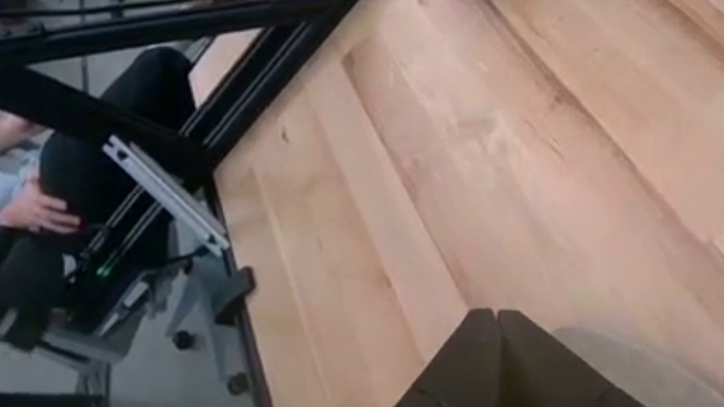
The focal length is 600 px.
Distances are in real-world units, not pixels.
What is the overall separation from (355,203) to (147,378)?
2.217m

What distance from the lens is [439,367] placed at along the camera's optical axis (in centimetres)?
7.7

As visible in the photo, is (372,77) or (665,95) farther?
(372,77)

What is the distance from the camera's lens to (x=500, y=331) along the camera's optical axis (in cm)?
9.0

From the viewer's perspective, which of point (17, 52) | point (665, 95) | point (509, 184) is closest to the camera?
point (665, 95)

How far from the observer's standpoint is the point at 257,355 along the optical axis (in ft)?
1.748

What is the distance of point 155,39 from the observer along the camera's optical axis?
22.48 inches

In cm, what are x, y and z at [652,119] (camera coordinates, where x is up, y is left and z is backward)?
(5.0, -17.2, -33.8)

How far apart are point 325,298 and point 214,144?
25.9 cm

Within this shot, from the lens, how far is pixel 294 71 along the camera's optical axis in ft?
2.066

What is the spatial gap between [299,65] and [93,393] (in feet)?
8.192

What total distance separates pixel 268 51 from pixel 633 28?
1.274 feet

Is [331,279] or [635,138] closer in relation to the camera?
[635,138]

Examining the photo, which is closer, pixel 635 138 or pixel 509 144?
pixel 635 138

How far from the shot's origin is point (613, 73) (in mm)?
367

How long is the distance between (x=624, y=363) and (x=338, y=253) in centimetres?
25.5

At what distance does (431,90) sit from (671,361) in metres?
0.279

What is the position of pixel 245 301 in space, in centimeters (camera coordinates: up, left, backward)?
(-9.2, 10.5, -56.9)

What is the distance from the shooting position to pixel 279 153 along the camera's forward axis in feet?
1.992

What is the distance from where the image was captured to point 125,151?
2.045 ft

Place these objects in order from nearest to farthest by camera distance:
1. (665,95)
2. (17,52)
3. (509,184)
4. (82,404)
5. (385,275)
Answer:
(665,95) → (509,184) → (385,275) → (17,52) → (82,404)

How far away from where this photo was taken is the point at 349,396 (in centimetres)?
43.9

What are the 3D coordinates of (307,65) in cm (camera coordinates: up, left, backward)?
(13.6, 5.2, -62.1)
